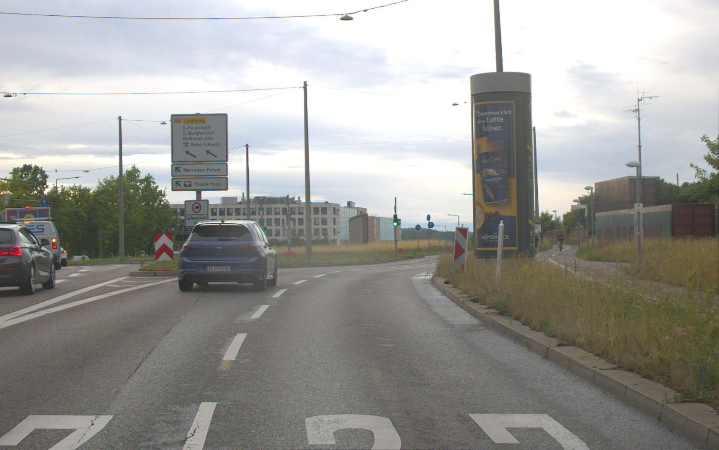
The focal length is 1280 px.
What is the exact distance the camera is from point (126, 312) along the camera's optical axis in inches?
816

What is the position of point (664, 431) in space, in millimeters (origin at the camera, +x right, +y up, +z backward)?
(2197, -1496, -9159)

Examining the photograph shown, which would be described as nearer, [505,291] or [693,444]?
[693,444]

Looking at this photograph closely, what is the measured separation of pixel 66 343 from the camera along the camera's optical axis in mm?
15453

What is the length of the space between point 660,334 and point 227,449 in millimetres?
5855

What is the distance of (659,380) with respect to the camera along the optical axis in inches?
415

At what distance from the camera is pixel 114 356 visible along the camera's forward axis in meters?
13.8

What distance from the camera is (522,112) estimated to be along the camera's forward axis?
1170 inches

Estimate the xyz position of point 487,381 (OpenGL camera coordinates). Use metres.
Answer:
(1.22, -1.50, -12.03)

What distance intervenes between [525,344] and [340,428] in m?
6.37

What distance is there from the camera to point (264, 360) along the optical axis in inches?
538

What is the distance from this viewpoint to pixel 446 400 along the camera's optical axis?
10.7 m

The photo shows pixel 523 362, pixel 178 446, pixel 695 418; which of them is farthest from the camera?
pixel 523 362

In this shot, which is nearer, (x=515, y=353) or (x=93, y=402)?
(x=93, y=402)

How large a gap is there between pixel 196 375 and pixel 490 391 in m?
2.90

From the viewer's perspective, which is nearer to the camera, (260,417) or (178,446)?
(178,446)

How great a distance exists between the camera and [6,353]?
14.3 metres

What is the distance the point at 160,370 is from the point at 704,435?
5872 millimetres

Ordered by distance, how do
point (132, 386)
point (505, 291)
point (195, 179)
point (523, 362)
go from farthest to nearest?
point (195, 179)
point (505, 291)
point (523, 362)
point (132, 386)

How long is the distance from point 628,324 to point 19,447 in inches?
269

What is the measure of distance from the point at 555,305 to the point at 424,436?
265 inches

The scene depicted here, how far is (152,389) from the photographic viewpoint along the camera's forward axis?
1124 cm

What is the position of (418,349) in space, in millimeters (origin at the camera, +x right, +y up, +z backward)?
(714, -1492, -14994)
